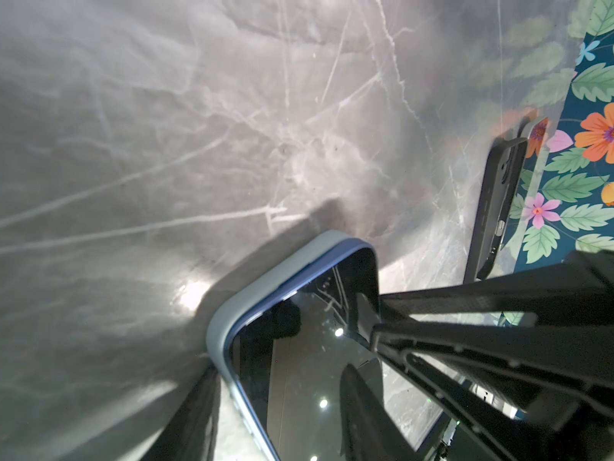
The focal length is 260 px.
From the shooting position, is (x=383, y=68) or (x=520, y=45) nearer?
(x=383, y=68)

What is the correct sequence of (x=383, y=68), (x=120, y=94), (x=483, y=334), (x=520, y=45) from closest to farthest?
1. (x=120, y=94)
2. (x=483, y=334)
3. (x=383, y=68)
4. (x=520, y=45)

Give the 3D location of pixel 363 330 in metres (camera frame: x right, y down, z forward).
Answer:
(0.027, 0.046, 0.129)

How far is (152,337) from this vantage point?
73 mm

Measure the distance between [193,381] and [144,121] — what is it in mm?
80

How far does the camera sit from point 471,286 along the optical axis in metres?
0.121

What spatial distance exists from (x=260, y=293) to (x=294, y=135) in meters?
0.054

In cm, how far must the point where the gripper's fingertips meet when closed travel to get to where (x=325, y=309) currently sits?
3.3

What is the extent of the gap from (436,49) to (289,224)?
0.126 m

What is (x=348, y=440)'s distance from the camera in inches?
3.27

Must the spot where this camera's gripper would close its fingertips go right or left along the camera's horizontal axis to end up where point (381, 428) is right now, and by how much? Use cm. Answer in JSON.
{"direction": "right", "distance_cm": 3.0}

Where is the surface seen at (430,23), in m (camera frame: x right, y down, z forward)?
(0.061, -0.097, 0.137)

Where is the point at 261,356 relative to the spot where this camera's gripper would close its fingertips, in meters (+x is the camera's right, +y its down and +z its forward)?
(-0.007, -0.008, 0.000)

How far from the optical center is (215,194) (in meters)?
0.077

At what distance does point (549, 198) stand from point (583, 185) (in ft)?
0.146

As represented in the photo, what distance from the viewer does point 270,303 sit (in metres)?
0.088

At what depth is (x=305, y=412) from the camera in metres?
0.122

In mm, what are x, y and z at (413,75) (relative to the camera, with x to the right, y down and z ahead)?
(54, -74, 138)

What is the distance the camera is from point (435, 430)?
0.392 metres

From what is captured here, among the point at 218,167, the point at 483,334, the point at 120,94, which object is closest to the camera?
the point at 120,94

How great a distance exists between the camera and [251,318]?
8.5cm

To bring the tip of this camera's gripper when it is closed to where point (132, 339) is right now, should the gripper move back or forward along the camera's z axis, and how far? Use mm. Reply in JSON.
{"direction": "back", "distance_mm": 24}

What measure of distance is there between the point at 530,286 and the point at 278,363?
10.7 cm

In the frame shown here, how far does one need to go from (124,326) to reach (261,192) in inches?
2.20

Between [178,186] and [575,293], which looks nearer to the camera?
[178,186]

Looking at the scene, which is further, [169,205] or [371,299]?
[371,299]

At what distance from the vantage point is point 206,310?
3.31 inches
